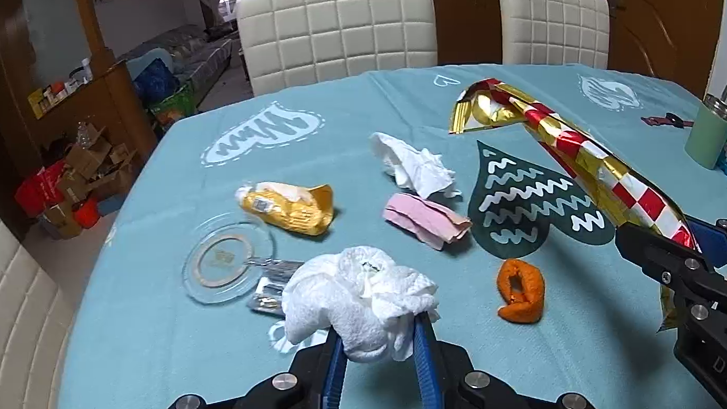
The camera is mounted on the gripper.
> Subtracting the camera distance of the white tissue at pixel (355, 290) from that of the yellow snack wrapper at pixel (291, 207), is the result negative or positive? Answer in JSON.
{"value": "positive"}
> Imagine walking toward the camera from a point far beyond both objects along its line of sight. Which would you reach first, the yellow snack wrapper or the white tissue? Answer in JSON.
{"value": "the yellow snack wrapper"}
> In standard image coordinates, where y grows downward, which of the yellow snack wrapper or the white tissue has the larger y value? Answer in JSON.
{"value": "the white tissue"}
